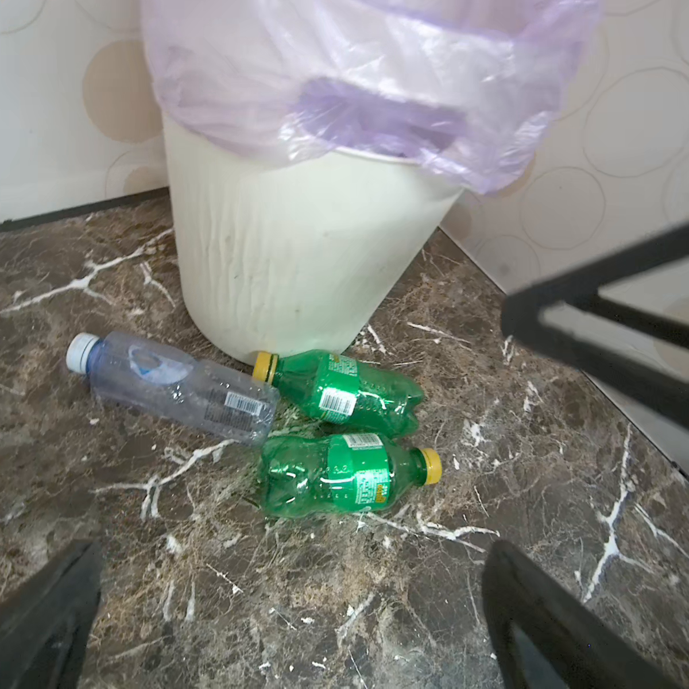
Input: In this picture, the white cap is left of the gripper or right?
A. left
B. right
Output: A
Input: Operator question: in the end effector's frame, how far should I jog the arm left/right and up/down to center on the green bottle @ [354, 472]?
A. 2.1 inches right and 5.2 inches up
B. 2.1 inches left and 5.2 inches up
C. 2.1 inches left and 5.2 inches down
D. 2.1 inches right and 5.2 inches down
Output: D
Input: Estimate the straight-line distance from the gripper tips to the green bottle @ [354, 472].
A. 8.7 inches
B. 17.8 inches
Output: A
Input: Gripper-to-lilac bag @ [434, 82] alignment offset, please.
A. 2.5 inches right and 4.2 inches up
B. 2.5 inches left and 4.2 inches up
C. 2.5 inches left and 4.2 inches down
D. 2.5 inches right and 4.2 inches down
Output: A
